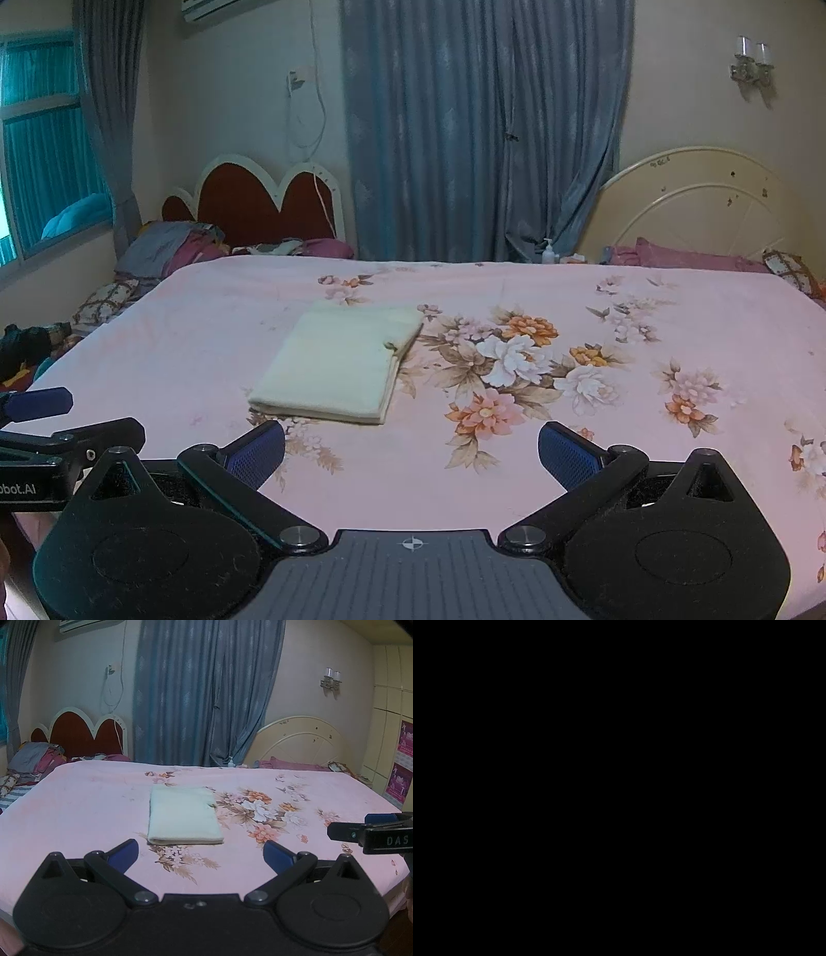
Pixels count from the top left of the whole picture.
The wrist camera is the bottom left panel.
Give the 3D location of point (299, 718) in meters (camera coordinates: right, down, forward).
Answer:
(1.108, -0.879, 1.864)

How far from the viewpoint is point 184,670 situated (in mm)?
1561

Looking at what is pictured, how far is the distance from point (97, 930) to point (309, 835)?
1.880ft

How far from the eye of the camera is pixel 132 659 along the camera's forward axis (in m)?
1.499

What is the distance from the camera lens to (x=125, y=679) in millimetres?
1586

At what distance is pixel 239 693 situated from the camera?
67.83 inches

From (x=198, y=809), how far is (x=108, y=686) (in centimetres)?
184.8

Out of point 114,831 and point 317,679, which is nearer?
point 114,831

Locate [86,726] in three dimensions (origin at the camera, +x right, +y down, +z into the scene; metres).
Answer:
(-1.237, -0.736, 1.682)

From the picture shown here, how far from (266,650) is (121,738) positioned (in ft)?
5.891

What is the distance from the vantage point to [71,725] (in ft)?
5.392

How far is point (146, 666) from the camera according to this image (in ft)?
4.969

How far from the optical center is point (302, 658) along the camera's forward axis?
1550 millimetres

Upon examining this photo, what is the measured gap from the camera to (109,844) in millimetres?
401

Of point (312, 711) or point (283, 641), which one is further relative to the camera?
point (312, 711)

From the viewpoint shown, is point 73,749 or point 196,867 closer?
point 196,867

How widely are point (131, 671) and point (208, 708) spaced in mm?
910
